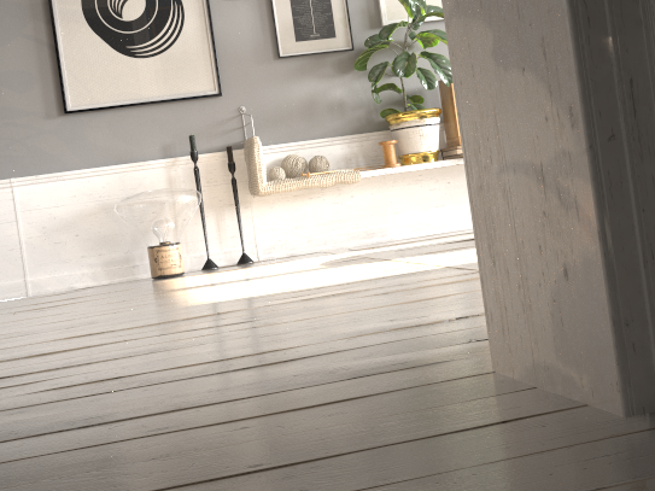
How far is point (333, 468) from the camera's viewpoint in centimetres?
123

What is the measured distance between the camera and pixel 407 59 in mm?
5391

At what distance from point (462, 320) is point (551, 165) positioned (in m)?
0.98

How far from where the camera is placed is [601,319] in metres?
1.28

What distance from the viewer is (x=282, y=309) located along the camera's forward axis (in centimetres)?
303

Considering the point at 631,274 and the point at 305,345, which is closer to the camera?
the point at 631,274

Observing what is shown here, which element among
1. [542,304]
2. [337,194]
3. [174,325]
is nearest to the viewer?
[542,304]

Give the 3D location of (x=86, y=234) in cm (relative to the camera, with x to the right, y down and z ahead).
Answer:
(-123, -6, 545)

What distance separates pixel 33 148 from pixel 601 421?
4560 millimetres

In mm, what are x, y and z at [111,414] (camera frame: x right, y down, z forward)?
(-350, 273, 1743)

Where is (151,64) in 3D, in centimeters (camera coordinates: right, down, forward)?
(-91, -93, 548)

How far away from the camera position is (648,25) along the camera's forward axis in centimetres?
125

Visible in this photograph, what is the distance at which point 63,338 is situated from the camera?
3.06 meters

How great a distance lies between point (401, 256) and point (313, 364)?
252 cm

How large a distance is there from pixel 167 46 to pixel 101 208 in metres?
0.90

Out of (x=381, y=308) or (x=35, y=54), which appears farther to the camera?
(x=35, y=54)

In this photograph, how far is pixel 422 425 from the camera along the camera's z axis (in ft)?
4.50

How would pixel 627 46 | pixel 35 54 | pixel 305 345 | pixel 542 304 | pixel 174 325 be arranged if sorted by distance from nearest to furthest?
pixel 627 46, pixel 542 304, pixel 305 345, pixel 174 325, pixel 35 54

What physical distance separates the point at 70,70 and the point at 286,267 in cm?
160

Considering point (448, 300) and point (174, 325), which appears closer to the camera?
point (448, 300)

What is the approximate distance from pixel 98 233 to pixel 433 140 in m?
1.79

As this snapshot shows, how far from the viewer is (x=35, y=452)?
1.54m

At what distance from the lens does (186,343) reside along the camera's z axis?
2571 millimetres
